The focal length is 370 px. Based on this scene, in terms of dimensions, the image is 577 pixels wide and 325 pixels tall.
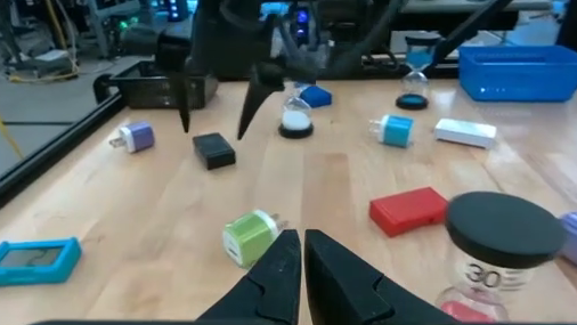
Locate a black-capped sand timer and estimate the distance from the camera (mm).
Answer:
(496, 249), 151 mm

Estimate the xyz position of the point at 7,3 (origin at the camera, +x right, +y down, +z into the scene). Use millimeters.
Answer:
(-2702, -1526, 3406)

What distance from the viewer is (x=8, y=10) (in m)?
3.420

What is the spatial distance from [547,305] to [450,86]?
453 millimetres

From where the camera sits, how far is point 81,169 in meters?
0.417

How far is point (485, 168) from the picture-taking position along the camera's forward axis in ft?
1.309

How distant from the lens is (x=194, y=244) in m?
0.300

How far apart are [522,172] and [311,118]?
0.847 ft

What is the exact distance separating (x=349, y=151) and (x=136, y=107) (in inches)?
13.83

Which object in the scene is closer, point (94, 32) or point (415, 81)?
point (415, 81)

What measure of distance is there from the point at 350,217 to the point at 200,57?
0.185m

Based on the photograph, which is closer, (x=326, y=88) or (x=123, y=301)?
(x=123, y=301)

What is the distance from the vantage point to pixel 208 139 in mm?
437

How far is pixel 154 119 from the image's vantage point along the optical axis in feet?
1.770

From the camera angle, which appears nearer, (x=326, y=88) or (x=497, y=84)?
(x=497, y=84)

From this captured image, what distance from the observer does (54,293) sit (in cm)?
25.3

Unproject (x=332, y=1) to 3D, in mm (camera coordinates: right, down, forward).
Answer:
(71, -263, 620)

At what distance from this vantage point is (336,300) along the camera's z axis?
0.073m
